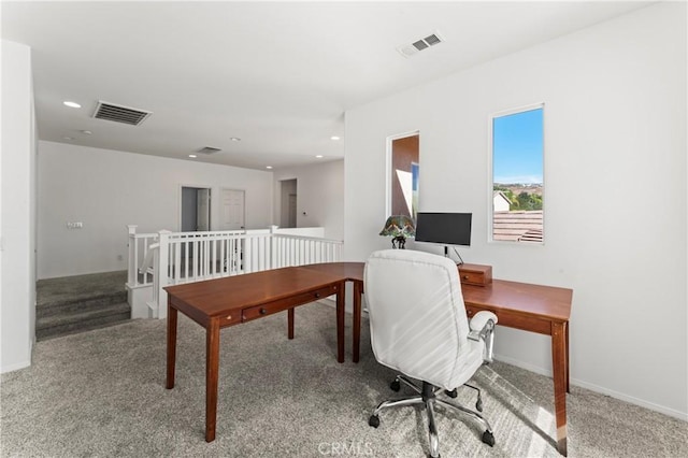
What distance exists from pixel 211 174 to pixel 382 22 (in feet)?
21.1

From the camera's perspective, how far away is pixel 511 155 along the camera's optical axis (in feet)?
8.37

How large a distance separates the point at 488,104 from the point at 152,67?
3024mm

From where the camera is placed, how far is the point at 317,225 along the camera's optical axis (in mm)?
7488

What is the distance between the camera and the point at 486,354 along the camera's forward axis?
5.55 feet

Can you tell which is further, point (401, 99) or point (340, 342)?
point (401, 99)

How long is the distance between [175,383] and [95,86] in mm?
3050

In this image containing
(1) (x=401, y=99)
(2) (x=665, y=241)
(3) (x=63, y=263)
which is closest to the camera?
(2) (x=665, y=241)

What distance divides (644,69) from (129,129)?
232 inches

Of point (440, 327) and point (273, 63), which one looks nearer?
point (440, 327)

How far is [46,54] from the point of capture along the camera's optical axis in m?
2.47

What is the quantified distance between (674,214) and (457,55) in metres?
1.86

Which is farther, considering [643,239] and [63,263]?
[63,263]

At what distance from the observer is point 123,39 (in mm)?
2268

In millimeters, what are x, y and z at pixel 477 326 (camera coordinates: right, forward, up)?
(685, 1528, -498)

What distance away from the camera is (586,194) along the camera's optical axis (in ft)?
7.07

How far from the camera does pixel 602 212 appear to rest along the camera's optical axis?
6.88 ft

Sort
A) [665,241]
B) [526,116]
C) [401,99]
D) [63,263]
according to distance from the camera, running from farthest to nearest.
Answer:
[63,263]
[401,99]
[526,116]
[665,241]

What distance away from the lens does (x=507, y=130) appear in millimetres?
2557

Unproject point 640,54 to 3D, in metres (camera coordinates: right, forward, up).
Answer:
(1.94, 1.96, 1.15)

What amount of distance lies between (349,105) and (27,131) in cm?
298

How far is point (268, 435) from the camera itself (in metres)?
1.67

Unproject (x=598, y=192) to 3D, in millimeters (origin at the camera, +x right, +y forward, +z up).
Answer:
(1798, 2111, 255)
